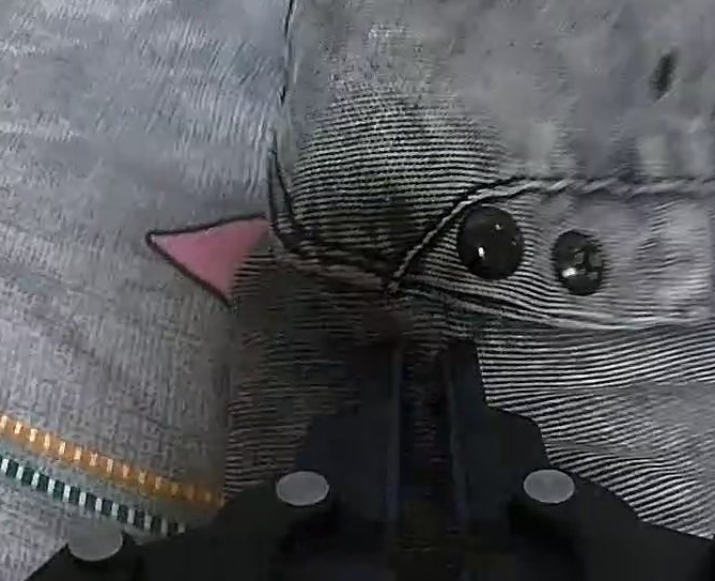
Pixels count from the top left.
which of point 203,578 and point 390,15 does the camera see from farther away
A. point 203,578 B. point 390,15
B
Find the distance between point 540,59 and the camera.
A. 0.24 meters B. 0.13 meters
B
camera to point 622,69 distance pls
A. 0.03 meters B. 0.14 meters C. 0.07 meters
B
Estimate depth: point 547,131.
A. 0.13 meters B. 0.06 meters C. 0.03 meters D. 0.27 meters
A
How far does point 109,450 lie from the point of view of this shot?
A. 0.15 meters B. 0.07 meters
A
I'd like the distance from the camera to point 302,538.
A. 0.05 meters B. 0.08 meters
B
